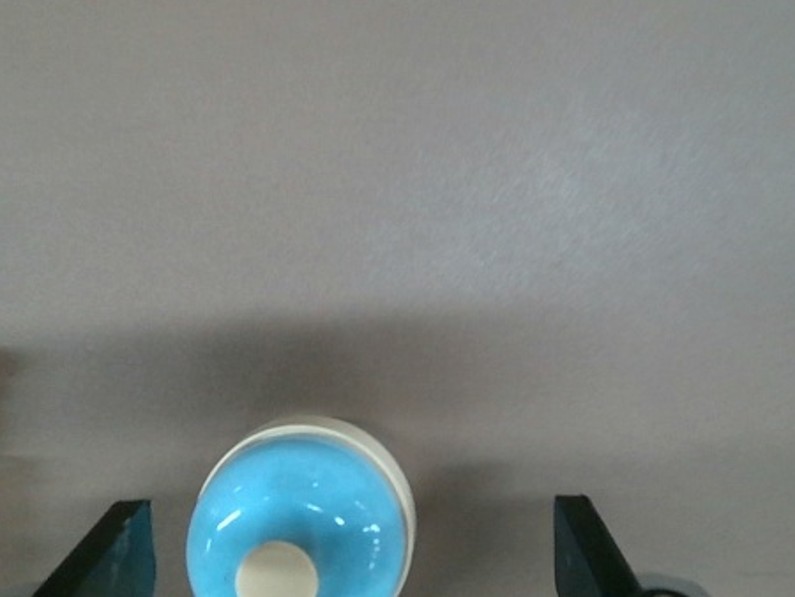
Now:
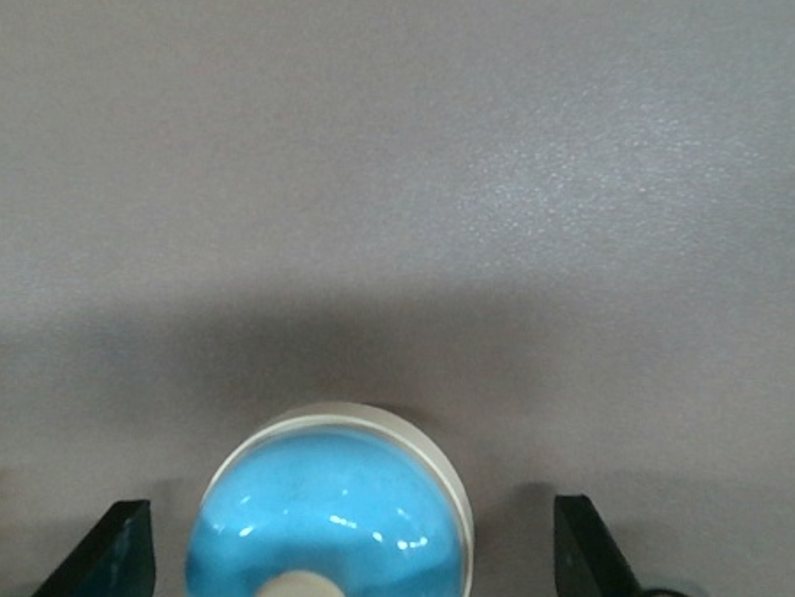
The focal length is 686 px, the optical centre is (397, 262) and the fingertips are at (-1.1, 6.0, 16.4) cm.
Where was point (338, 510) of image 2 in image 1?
[309, 499]
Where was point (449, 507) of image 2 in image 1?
[395, 500]
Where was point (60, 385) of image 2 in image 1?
[89, 393]
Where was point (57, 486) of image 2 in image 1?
[83, 474]
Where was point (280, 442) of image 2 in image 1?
[265, 445]
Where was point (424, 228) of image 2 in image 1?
[409, 268]
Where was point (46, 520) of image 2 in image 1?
[73, 502]
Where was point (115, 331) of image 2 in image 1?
[135, 351]
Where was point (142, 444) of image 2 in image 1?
[155, 442]
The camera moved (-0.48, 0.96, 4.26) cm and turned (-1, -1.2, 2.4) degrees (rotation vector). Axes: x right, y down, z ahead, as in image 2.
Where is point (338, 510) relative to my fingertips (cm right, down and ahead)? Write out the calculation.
Match in image 1: (309, 499)
Lens distortion: small
With the camera's turn undone = (309, 499) rotated by (1, 1.2, -2.4) degrees = (334, 488)
Shift in y = 488 − 510 = -22 px
Pixels from centre = 488 − 262 = 226 px
Depth = (focal length × move down − pixels from centre × move ahead) / shift = (686 × 0.96 − 226 × 4.26) / (-22) = (658.56 − 962.76) / (-22) = -304.2 / (-22) = 13.8 cm
Right of the camera = (x − centre x) × depth / focal length = (338 − 397) × 13.8 / 686 = -1.2 cm
Down from the camera = (y − centre y) × depth / focal length = (510 − 262) × 13.8 / 686 = 5.0 cm
Offset = (right, down, depth) − fingertips = (-1.2, 5.0, 13.8) − (-1.1, 6.0, 16.4) = (-0.1, -1.0, -2.6) cm
If I closed now, would that point be between the fingertips? maybe
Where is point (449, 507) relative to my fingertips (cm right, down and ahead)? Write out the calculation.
Match in image 1: (395, 500)
Lens distortion: small
With the camera's turn undone = (395, 500) rotated by (1, 1.2, -2.4) degrees = (419, 486)
Shift in x = 419 − 449 = -30 px
Pixels from centre = 419 − 397 = 22 px
Depth = (focal length × move right − pixels from centre × move ahead) / shift = (686 × (-0.48) − 22 × 4.26) / (-30) = (-329.28 − 93.72) / (-30) = -423 / (-30) = 14.1 cm
Right of the camera = (x − centre x) × depth / focal length = (449 − 397) × 14.1 / 686 = 1.1 cm
Down from the camera = (y − centre y) × depth / focal length = (507 − 262) × 14.1 / 686 = 5.0 cm
Offset = (right, down, depth) − fingertips = (1.1, 5.0, 14.1) − (-1.1, 6.0, 16.4) = (2.2, -1.0, -2.3) cm
If I closed now, would that point be between the fingertips? maybe
